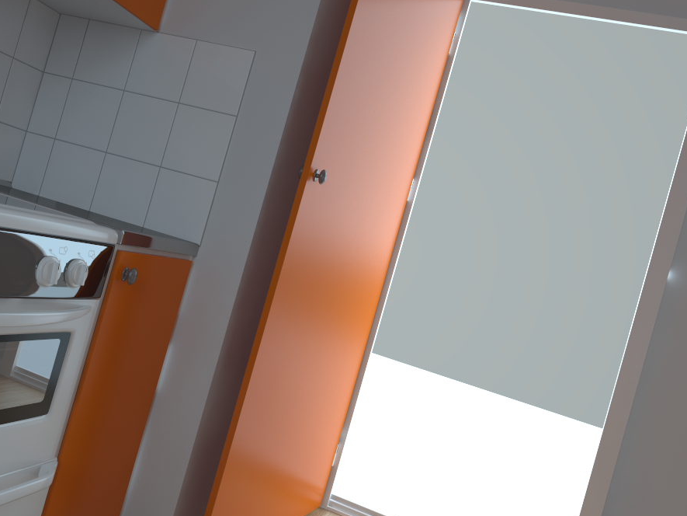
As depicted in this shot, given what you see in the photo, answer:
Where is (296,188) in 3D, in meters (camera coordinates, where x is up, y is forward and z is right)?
(0.20, 2.02, -0.14)

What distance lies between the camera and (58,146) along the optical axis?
201 centimetres

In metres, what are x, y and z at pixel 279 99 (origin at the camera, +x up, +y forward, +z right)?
(0.42, 1.83, -0.17)

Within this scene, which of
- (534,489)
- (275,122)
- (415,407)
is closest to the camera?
(275,122)

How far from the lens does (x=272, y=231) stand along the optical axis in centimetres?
194

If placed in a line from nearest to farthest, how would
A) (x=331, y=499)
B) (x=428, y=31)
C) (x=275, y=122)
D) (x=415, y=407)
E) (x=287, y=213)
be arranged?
(x=275, y=122) → (x=287, y=213) → (x=428, y=31) → (x=331, y=499) → (x=415, y=407)

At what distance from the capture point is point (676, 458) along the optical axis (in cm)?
235

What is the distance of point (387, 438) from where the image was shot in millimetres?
8529

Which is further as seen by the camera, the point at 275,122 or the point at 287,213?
the point at 287,213

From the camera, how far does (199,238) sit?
73.3 inches

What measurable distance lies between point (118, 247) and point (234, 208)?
391 millimetres

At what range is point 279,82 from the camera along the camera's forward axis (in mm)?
1836

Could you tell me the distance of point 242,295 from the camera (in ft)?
6.12

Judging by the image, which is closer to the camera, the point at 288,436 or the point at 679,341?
the point at 288,436

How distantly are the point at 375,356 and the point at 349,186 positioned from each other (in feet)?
45.3

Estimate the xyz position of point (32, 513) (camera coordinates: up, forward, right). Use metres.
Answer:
(-0.55, 1.49, -0.67)

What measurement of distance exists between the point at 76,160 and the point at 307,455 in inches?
47.4

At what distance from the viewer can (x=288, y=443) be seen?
214cm

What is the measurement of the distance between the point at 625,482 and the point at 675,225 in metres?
0.89

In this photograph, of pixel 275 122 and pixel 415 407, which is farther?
pixel 415 407

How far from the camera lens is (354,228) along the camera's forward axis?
218 centimetres

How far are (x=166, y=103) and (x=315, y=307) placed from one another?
2.39 feet

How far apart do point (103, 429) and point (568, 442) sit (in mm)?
11437
